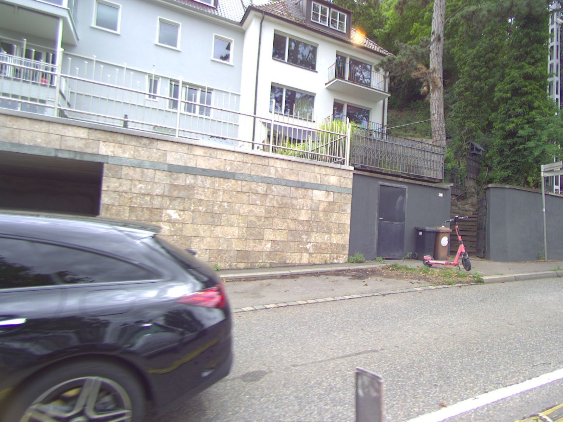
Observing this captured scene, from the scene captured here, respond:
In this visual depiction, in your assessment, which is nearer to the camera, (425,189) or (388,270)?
(388,270)

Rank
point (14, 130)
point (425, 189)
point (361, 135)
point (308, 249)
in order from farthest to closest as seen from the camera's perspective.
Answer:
point (425, 189) → point (361, 135) → point (308, 249) → point (14, 130)

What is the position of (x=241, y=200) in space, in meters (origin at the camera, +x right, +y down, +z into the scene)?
(-0.89, -0.23, 7.93)

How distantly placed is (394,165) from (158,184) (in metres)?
6.43

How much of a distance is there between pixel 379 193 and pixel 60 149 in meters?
7.43

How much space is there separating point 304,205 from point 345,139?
6.62 ft

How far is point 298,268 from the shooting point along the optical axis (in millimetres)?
8039

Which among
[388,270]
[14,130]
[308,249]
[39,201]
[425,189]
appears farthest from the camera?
[39,201]

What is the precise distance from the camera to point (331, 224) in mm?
8813

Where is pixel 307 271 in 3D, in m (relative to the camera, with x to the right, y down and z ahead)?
(0.58, 1.31, 7.74)

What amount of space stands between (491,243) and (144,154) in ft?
31.6

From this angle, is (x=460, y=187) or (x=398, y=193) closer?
(x=398, y=193)

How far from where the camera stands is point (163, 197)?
731cm

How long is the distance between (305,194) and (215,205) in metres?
2.19

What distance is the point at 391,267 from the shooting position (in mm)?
8299

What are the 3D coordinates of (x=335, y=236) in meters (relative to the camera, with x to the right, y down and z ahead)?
(1.39, 0.64, 8.85)

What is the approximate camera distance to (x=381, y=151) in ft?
31.8

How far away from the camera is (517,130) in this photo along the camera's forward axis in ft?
35.6

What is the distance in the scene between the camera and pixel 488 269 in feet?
25.7

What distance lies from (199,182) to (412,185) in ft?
20.1

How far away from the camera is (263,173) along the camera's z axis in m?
8.10

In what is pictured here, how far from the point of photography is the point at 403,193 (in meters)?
9.71

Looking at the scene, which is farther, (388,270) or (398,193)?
(398,193)
